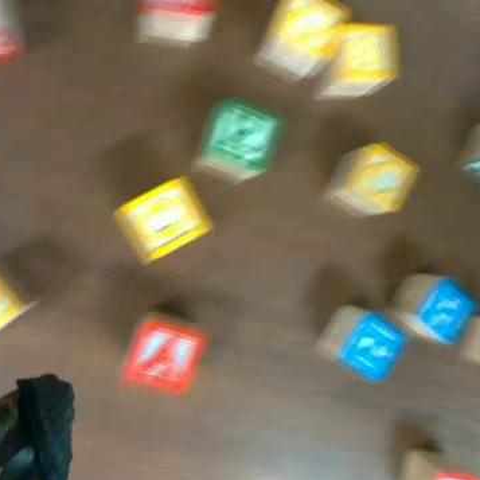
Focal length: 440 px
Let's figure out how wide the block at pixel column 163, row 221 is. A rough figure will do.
30 millimetres
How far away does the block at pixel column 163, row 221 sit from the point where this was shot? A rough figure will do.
213 millimetres
